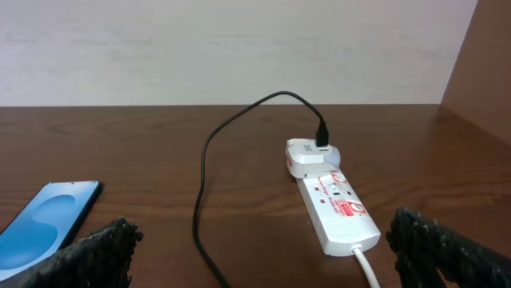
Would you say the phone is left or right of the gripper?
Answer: left
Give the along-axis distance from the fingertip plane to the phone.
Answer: approximately 140 mm
